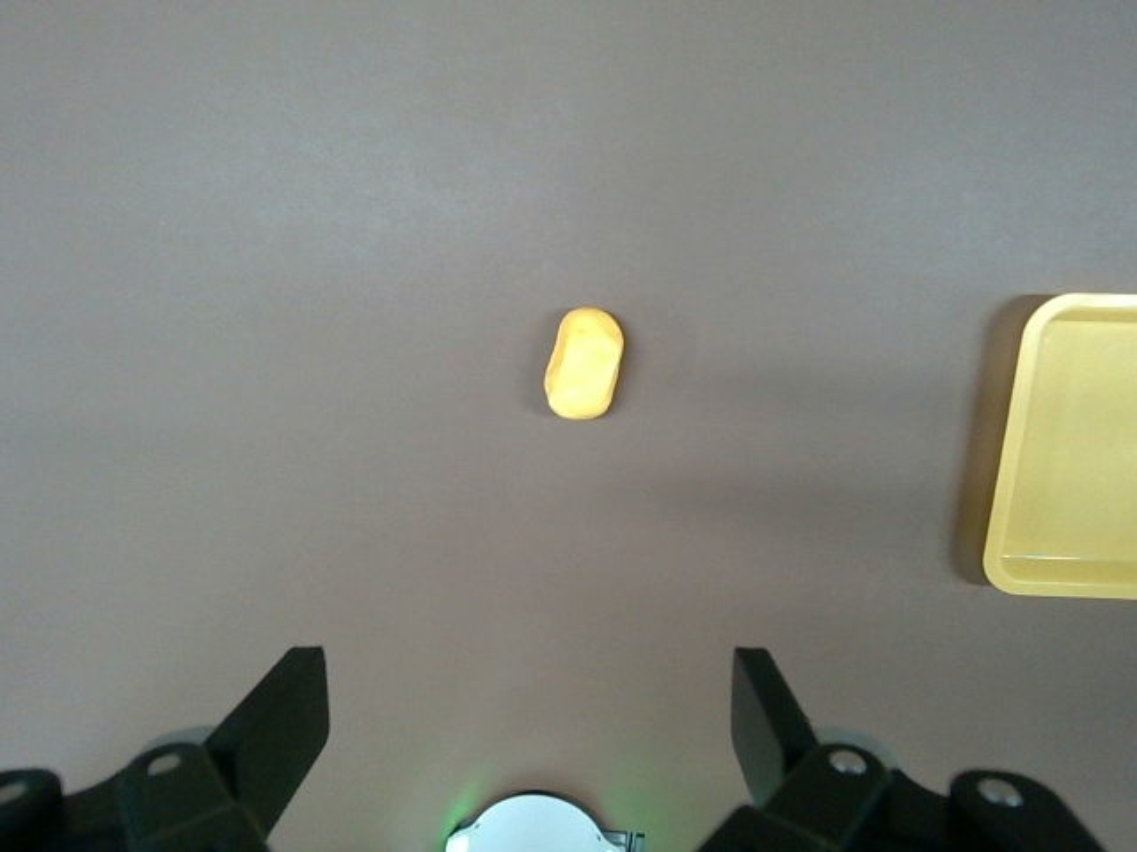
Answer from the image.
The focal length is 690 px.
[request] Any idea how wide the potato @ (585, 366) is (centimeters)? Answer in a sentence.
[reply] A gripper closing on the potato @ (585, 366) needs an opening of about 5.7 cm.
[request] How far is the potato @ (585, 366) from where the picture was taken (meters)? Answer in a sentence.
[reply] Along the camera's viewing axis, the potato @ (585, 366) is 0.564 m out.
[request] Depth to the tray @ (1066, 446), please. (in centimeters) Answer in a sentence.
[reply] Looking through the camera, the tray @ (1066, 446) is about 59.3 cm away.
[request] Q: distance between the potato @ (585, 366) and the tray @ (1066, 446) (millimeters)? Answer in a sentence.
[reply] From the potato @ (585, 366) to the tray @ (1066, 446) it is 425 mm.
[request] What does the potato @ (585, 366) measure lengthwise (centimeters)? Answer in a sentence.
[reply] The physical length of the potato @ (585, 366) comes to roughly 9.4 cm.
